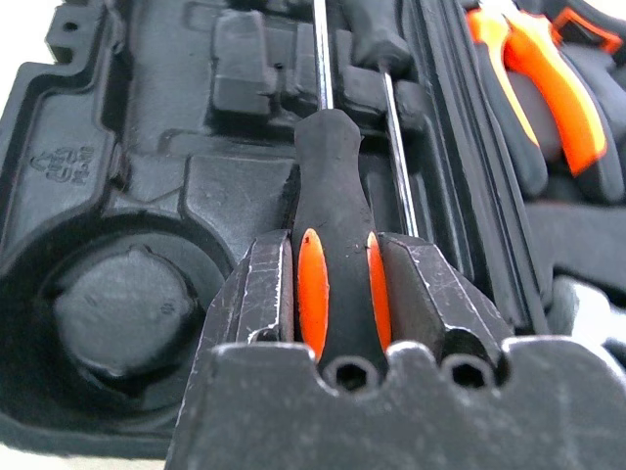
Prompt: The surface at x=415, y=55 — depth in cm? Round it. Just the number.
Response: 16

Prompt: Looking at this photo, what's the depth of the surface at x=45, y=371 in cm? Round it. Just the number.
Response: 9

Prompt: what is distance of the surface at x=362, y=44 to the camera
Report lengths in cm. Round it. Just the number.
Response: 16

Prompt: The surface at x=516, y=94 is how far from the camera in cm? Round it. Just the number.
Response: 17

Prompt: farther from camera: the surface at x=461, y=111 or the surface at x=492, y=320?
Response: surface at x=461, y=111

